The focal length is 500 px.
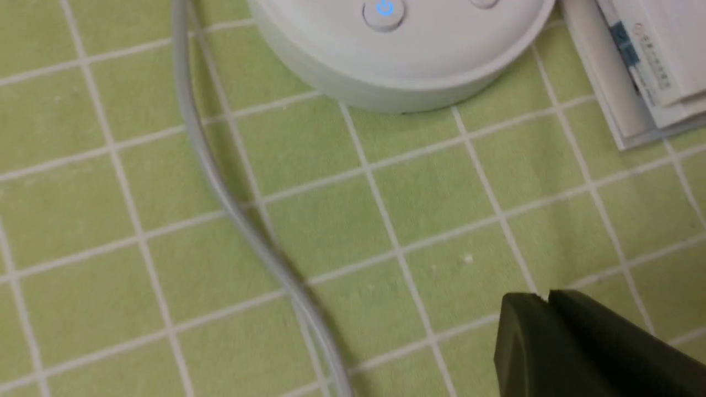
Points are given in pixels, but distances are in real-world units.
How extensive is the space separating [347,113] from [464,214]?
70mm

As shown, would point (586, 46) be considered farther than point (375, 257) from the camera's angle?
Yes

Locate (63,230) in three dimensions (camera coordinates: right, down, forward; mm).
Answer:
(-115, 10, 198)

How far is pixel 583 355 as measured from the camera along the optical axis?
0.301ft

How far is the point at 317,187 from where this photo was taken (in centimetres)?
21.7

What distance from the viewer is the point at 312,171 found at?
218 millimetres

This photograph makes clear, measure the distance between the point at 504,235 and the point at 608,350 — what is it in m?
0.136

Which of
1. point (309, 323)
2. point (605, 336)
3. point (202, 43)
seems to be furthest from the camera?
point (202, 43)

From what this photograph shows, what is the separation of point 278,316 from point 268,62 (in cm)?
11.2

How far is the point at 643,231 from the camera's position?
9.24 inches

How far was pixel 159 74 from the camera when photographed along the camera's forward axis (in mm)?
217

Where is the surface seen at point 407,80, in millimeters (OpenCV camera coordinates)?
(21, -51, 203)

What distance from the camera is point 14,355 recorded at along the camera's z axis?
186 mm

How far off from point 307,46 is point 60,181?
4.46 inches

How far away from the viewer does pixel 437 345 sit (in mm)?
208

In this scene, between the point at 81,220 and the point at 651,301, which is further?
the point at 651,301

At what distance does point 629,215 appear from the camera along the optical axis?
9.26 inches

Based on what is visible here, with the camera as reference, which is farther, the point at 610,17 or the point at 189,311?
the point at 610,17

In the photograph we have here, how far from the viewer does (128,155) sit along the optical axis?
208 mm

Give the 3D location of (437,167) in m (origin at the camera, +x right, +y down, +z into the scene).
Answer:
(0.038, -0.017, 0.227)

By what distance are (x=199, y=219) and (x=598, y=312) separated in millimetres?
156

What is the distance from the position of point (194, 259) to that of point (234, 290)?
21 mm

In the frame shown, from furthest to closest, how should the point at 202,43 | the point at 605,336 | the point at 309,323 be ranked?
the point at 202,43
the point at 309,323
the point at 605,336
